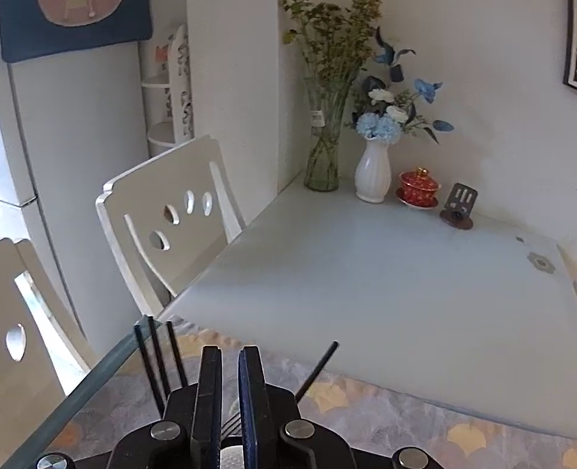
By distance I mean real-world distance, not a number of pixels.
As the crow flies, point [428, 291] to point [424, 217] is 30.6 centimeters.
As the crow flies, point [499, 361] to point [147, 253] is 64.0 centimeters.
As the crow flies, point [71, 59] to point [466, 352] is 113.6 centimeters.
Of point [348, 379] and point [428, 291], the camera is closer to point [348, 379].
